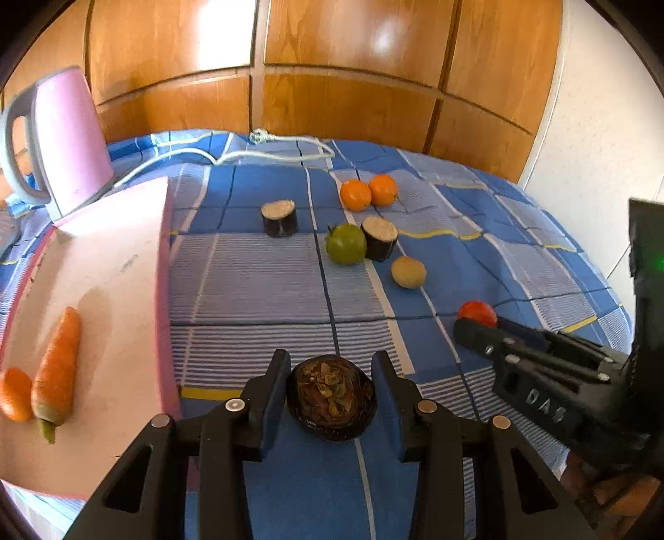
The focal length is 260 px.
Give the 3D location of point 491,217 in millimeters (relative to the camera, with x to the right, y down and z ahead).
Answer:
(252, -111, 325)

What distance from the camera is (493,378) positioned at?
0.143m

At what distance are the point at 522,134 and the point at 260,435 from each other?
2.801ft

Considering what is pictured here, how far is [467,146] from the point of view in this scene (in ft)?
1.650

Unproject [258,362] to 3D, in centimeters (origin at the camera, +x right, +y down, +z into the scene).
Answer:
(-4.1, 4.3, 14.0)

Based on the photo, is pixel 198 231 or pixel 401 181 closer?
pixel 198 231

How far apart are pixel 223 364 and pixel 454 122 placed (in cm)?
64.8

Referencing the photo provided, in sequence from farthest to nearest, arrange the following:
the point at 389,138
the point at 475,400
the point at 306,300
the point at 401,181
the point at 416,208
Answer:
the point at 389,138 → the point at 401,181 → the point at 416,208 → the point at 306,300 → the point at 475,400

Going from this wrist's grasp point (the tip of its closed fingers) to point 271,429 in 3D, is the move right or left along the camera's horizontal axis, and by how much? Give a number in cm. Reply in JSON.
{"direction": "left", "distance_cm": 1.9}

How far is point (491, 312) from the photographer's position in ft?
0.504

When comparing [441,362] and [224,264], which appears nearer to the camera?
[441,362]

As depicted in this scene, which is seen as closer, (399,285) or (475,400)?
(475,400)

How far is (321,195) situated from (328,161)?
0.346 feet

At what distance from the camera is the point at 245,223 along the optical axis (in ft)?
0.776

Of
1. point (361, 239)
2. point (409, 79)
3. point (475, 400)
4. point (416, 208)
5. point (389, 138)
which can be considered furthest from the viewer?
point (389, 138)

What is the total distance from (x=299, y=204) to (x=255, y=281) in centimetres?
12.7

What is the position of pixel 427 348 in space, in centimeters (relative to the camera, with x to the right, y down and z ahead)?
(6.6, 4.0, 15.9)

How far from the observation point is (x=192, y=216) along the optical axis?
23.5 centimetres

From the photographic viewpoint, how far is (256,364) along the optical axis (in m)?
0.138

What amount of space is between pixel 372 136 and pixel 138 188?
17.91 inches

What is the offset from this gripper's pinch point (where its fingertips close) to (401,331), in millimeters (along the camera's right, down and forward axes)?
(49, -6, 37)

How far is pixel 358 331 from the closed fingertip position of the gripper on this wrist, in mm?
39

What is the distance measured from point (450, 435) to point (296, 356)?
102mm

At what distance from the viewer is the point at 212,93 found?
0.338m

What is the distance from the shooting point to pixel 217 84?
0.327 metres

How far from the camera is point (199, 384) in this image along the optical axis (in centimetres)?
12.3

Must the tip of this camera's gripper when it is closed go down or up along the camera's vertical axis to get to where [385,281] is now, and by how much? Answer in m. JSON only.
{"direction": "up", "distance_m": 0.041}
